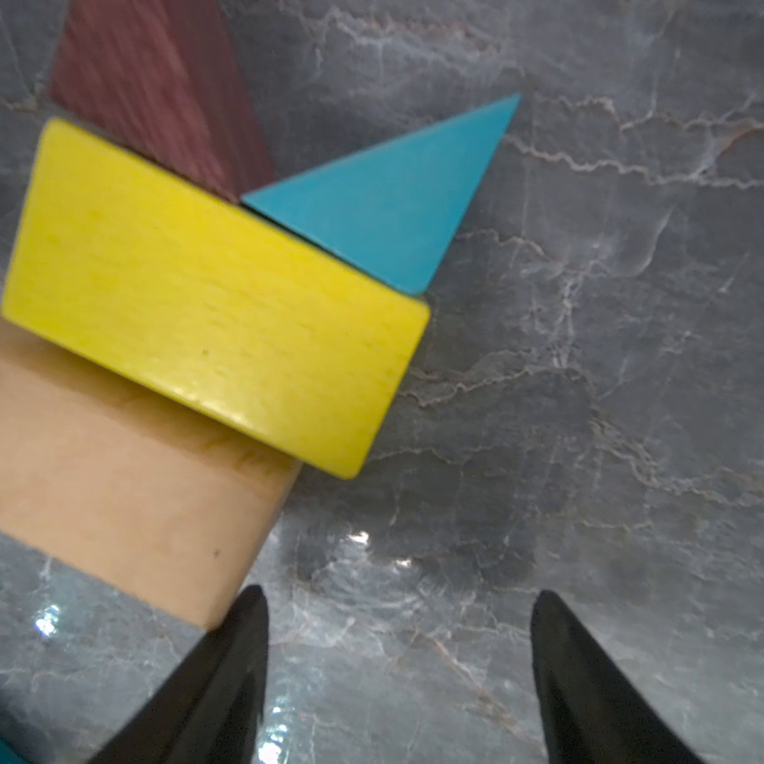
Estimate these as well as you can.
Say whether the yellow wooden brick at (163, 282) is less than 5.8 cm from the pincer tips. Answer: no
